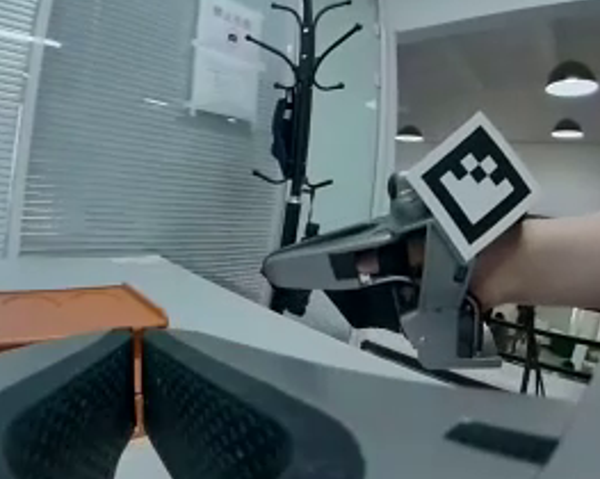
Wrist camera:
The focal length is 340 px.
Of the box at 74,315 and the point at 430,67, nearest the camera position is the box at 74,315.
The point at 357,147 is at a depth of 213.1 centimetres.
From where the picture was taken, the point at 252,304 is about 82.1 centimetres away.
Seen from the camera, the point at 391,122 lies at a depth of 237.5 centimetres.
The distance between the lens and the point at 190,165 is 112.8 centimetres.
